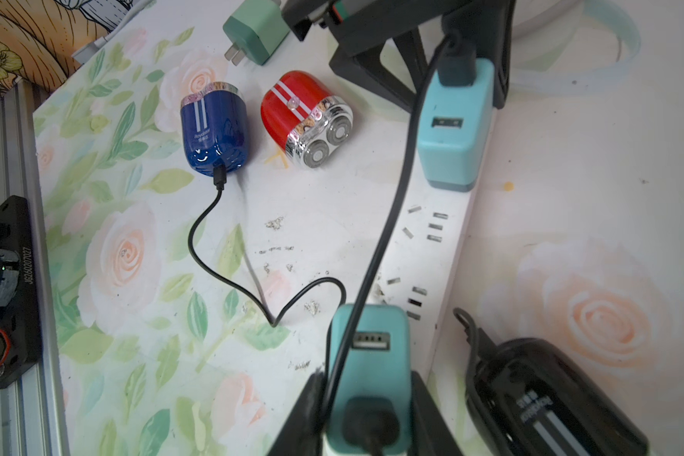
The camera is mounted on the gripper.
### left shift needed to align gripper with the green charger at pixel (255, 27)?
yes

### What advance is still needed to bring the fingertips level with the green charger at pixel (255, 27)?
approx. 0.226 m

